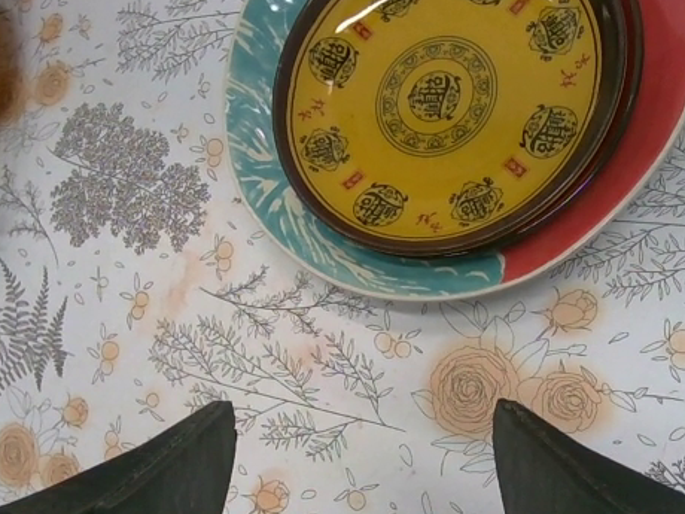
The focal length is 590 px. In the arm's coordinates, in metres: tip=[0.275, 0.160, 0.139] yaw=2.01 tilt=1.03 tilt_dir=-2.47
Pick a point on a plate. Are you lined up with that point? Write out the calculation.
Plate: at (443, 108)
Going straight down, the gripper lands at: (465, 410)
Gap right in the picture ≈ -0.001 m
Gap up in the picture ≈ 0.130 m
Picture right, in the arm's axes = (cos(yaw), sin(yaw)) = (cos(2.01), sin(2.01)) = (-0.425, 0.905)
Picture up, in the arm's axes = (-sin(yaw), cos(yaw)) = (-0.905, -0.425)
Move = gap right × picture right + gap up × picture up = -0.001 × (-0.425, 0.905) + 0.130 × (-0.905, -0.425) = (-0.117, -0.056) m
Goal = tip + move = (0.275, 0.160) + (-0.117, -0.056) = (0.158, 0.104) m
Length of the move = √((-0.117)² + (-0.056)²) = 0.130 m
Lined up (within 0.02 m)? 0.130 ≥ 0.02, so no
